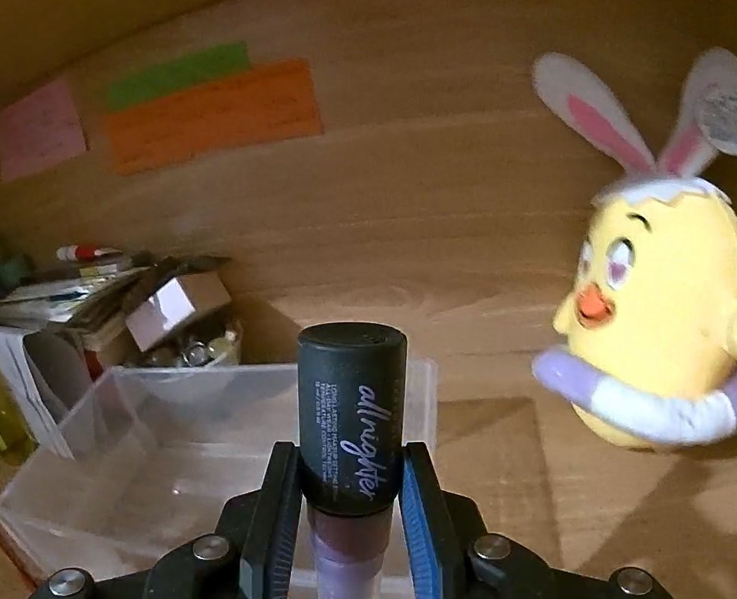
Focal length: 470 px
depth reading for the point at (368, 436) (centimetres)	9.8
the point at (321, 54) z-depth (centimetres)	33.5
the point at (609, 237) z-depth (centimetres)	26.4
depth to the point at (635, 163) (centimetres)	28.4
